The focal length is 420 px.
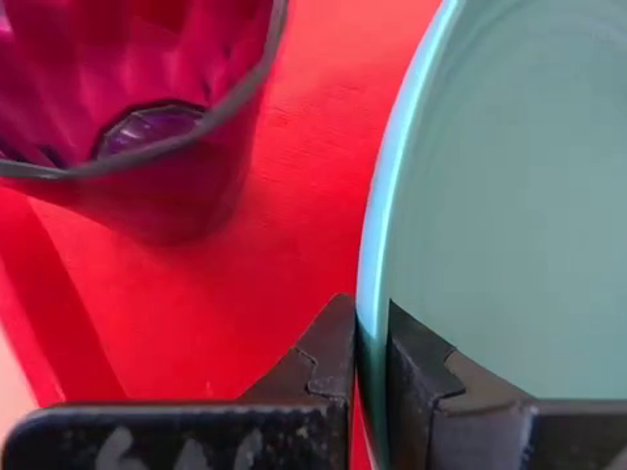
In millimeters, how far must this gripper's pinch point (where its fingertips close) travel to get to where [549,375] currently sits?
72

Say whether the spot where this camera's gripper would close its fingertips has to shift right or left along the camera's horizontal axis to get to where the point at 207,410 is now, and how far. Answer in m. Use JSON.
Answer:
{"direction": "left", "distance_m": 0.021}

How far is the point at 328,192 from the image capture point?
0.218m

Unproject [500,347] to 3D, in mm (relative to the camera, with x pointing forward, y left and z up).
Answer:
(124, -56, -34)

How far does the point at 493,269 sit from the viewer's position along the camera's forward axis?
12.0 cm

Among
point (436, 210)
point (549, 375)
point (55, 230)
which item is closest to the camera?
point (436, 210)

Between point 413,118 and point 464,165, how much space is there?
0.034 m

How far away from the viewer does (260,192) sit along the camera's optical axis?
8.35 inches

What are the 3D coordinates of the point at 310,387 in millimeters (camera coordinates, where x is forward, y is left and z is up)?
(61, 0, -22)

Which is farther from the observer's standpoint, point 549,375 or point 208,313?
point 208,313

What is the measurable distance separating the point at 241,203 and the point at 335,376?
153 millimetres

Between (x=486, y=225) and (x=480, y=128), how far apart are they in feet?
0.087

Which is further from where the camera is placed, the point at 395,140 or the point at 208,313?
the point at 208,313

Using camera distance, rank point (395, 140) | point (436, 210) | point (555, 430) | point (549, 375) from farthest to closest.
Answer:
point (549, 375) > point (436, 210) > point (395, 140) > point (555, 430)

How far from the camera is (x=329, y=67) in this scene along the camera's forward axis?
236 millimetres

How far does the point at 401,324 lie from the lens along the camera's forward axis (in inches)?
3.34

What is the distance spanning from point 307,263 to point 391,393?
0.132 metres

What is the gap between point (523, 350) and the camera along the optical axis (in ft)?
0.419

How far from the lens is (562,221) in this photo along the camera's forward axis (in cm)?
13.1

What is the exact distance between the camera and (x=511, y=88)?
112 mm

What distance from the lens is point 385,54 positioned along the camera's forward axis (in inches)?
9.60

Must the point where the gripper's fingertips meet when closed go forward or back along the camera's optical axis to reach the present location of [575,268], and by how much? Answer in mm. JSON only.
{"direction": "forward", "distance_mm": 27}

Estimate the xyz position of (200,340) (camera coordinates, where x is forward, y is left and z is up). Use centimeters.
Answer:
(19.1, 5.1, -4.8)

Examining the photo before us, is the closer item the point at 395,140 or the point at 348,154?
the point at 395,140

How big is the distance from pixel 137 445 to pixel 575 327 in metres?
0.145

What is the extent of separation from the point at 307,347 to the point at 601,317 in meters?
0.122

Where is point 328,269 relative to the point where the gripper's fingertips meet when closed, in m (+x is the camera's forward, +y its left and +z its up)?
(0.099, 0.005, 0.004)
